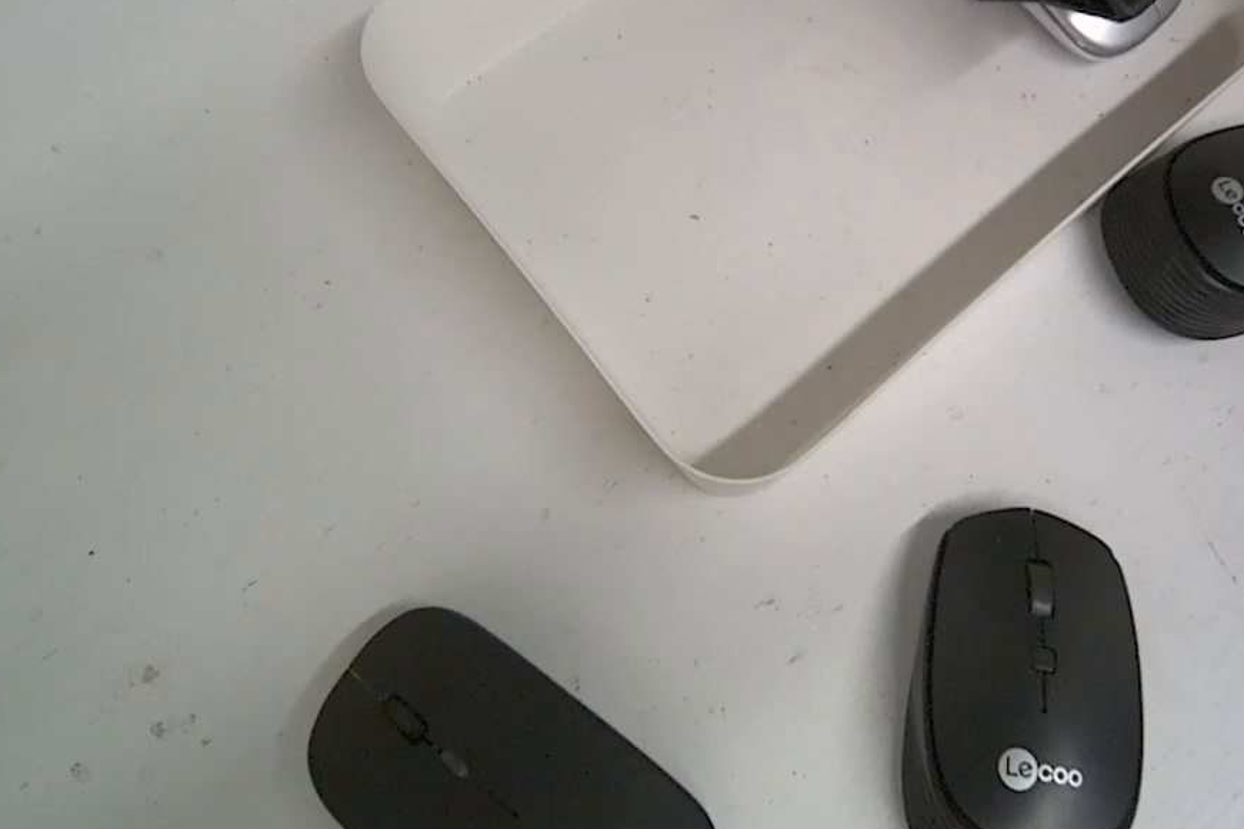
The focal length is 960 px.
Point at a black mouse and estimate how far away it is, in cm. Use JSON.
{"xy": [1024, 711], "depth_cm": 24.2}
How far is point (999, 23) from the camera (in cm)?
34.4
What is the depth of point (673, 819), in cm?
24.5
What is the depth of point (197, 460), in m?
0.287
